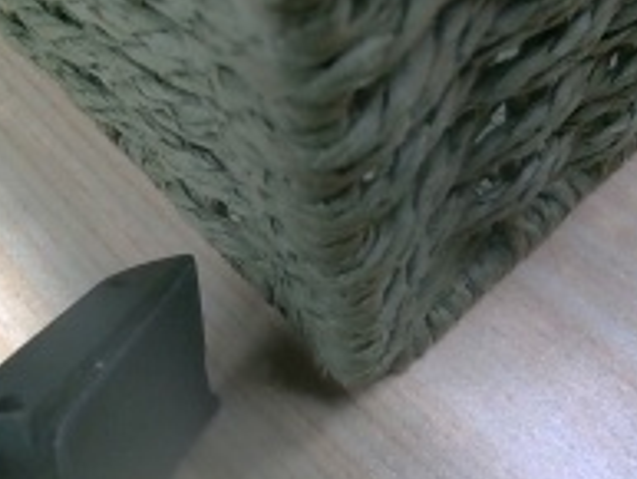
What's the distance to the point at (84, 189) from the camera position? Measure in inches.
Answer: Roughly 6.0 in
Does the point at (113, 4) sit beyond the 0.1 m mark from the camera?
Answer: Nope
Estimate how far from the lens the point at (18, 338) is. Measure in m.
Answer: Roughly 0.138 m
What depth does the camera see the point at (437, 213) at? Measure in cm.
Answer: Roughly 9.1 cm
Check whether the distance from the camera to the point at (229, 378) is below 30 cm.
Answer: Yep
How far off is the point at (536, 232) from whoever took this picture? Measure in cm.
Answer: Roughly 12.2 cm
